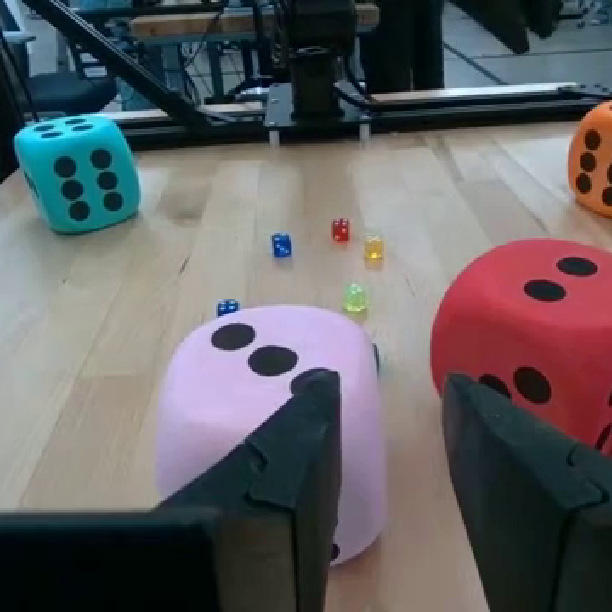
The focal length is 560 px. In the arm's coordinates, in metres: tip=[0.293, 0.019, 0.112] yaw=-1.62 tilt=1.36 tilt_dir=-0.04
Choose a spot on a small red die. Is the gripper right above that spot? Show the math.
Small red die: at (342, 232)
Going straight down, the gripper lands: below the image
Offset right in the image ≈ -0.020 m
Offset up in the image ≈ 0.320 m
Image right, in the arm's axes = (cos(yaw), sin(yaw)) = (cos(-1.62), sin(-1.62)) = (-0.049, -0.999)
Image up, in the arm's axes = (-sin(yaw), cos(yaw)) = (0.999, -0.049)
Move = offset right · image right + offset up · image up = -0.020 · (-0.049, -0.999) + 0.320 · (0.999, -0.049) = (0.321, 0.004) m
Target = tip + move = (0.293, 0.019) + (0.321, 0.004) = (0.614, 0.023) m
Distance to move = √(0.321² + 0.004²) = 0.321 m
Lined up (within 0.02 m)? 0.321 ≥ 0.02, so no
